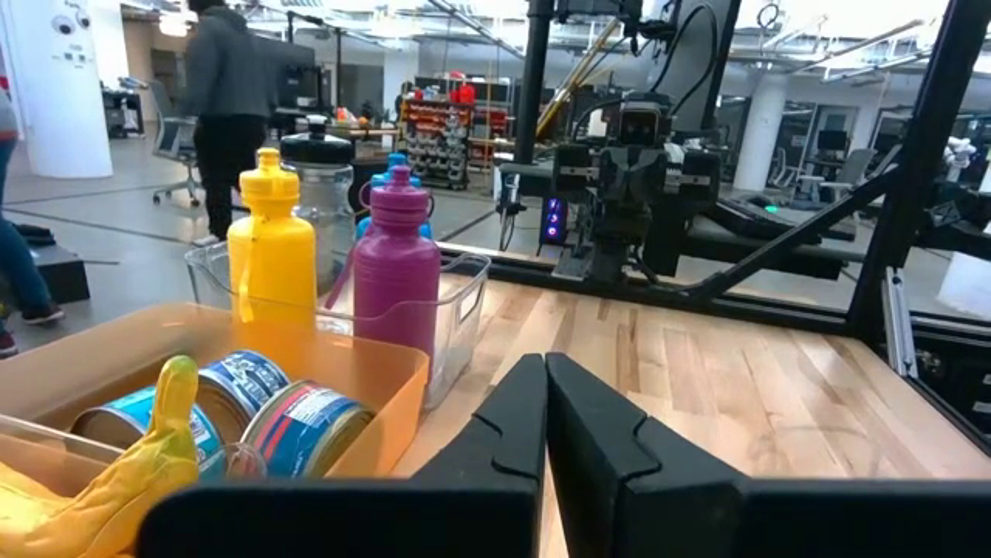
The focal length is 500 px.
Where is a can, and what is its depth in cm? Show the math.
Location: (312, 420)
Opposite edges: (269, 400), (338, 458)
Span in pixels = sqrt((338 - 269)^2 + (458 - 400)^2) = 90 px
Actual span ≈ 5.0 cm
Depth = focal length * actual span / span in pixels = 500 * 5.0 / 90 = 27.8 cm
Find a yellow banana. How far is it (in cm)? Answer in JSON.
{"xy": [84, 526], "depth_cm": 18.8}
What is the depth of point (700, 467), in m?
0.060
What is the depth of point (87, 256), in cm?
321.2
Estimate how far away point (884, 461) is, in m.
0.422
